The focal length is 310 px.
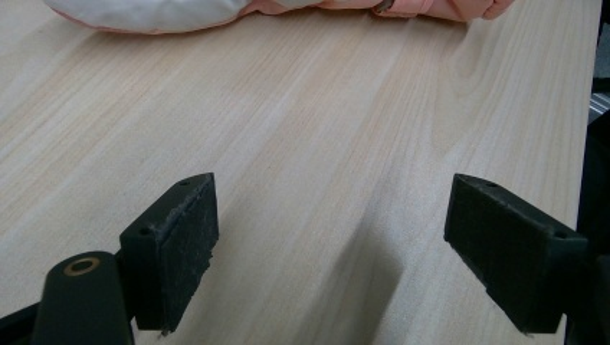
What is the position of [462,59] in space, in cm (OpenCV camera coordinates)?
(8.4, -6.1, 16.7)

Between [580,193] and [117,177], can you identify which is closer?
[117,177]

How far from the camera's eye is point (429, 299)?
0.114 m

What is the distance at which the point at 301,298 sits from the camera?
107 mm

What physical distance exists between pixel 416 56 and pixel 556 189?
0.300 ft

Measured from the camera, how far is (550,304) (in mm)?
62

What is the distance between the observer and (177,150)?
0.391 ft

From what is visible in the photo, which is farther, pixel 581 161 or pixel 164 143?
pixel 581 161

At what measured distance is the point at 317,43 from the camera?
0.500ft

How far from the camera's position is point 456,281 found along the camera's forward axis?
0.119 m

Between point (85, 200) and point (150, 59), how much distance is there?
6.4 cm

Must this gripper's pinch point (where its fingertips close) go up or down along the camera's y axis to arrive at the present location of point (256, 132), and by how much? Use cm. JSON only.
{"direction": "up", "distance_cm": 2.4}

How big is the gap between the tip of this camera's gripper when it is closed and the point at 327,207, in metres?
0.010

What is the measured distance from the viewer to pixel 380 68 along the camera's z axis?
15.3 cm

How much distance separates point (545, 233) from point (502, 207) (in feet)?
0.037

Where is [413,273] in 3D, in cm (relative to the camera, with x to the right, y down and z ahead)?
(4.1, 3.8, 11.7)

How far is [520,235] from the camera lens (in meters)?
0.067

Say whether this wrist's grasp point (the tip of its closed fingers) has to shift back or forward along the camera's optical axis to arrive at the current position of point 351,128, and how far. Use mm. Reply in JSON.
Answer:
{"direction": "forward", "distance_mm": 23}

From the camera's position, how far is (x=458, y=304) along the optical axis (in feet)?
0.378

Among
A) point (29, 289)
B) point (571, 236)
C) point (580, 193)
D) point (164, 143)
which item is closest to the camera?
point (571, 236)

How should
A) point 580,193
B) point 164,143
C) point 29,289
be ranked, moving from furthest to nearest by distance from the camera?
1. point 580,193
2. point 164,143
3. point 29,289

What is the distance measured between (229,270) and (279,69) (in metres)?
0.089

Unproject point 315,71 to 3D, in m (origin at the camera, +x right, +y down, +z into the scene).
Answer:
(0.005, -0.048, 0.146)

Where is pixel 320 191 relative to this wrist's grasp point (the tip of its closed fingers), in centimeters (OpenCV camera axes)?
(-0.4, 0.0, 0.9)

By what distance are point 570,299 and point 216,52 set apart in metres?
0.145

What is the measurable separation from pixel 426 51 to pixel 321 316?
140 millimetres

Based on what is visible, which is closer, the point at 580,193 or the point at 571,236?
the point at 571,236
